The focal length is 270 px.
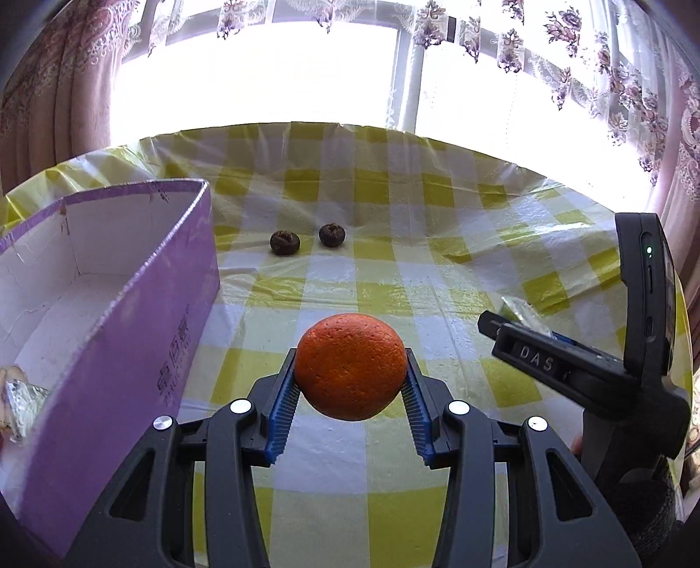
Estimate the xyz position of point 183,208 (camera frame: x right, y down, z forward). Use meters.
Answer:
(-0.179, -0.087, 0.237)

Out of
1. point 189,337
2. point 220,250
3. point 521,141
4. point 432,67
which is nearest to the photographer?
point 189,337

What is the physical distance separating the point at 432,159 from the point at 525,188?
0.20 metres

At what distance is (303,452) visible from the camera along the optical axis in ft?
0.50

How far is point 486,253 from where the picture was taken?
359mm

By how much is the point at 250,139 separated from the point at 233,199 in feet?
0.37

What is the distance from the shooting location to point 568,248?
0.959 ft

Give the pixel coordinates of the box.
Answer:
(109, 306)

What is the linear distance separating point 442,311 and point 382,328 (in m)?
0.20

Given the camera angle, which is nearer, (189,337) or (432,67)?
(189,337)

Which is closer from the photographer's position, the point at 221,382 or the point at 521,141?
the point at 221,382

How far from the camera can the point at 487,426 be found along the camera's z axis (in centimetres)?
6.8

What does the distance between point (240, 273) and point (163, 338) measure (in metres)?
0.18

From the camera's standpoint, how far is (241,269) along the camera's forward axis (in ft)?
1.02

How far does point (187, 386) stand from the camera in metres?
0.17

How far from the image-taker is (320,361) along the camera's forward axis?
0.09 metres

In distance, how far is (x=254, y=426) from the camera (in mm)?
70

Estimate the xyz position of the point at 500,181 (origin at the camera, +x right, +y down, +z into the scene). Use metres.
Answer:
(0.284, -0.206, 0.428)
